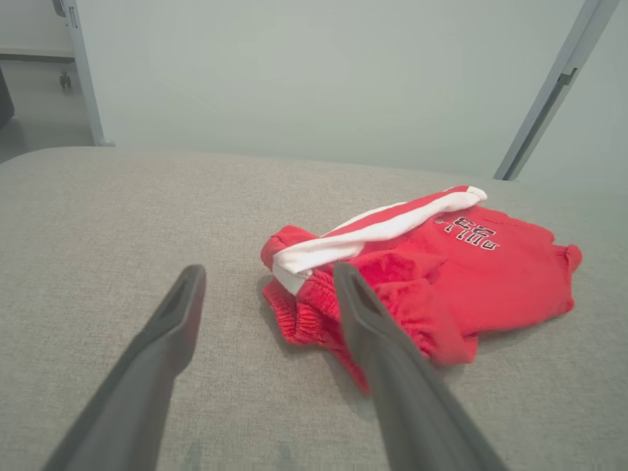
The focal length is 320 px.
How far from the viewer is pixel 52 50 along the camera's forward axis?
2.14 meters

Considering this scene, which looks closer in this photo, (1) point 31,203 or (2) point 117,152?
(1) point 31,203

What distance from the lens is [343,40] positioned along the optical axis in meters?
0.64

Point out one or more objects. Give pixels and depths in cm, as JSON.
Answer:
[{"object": "shorts", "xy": [478, 275], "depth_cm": 26.4}]

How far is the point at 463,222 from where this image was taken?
0.33 m

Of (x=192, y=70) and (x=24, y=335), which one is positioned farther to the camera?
(x=192, y=70)

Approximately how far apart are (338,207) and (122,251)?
215 mm

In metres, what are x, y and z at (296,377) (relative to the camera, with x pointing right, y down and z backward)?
(-0.011, 0.088, -0.195)

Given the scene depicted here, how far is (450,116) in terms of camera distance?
747mm

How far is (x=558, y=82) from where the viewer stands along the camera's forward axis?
730 millimetres

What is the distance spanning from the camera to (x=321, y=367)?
202 millimetres

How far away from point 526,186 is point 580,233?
0.12 metres

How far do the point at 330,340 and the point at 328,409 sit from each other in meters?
0.04

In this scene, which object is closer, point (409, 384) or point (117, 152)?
point (409, 384)

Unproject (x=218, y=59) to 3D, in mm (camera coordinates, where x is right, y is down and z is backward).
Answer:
(-190, -348, -628)

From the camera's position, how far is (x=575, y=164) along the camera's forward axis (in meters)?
0.85

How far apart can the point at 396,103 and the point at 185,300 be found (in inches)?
28.85

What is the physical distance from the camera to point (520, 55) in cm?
68.9
